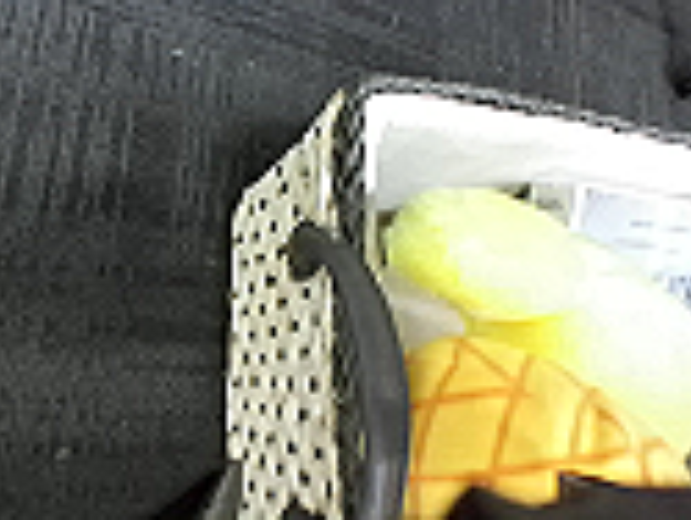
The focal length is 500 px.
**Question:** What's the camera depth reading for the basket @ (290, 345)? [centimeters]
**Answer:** 25.4 cm.

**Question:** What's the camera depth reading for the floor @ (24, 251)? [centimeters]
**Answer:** 29.5 cm.

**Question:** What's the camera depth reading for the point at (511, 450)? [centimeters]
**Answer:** 14.1 cm.

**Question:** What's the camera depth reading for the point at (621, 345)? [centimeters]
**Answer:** 21.2 cm.

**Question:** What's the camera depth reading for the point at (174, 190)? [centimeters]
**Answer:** 35.0 cm.

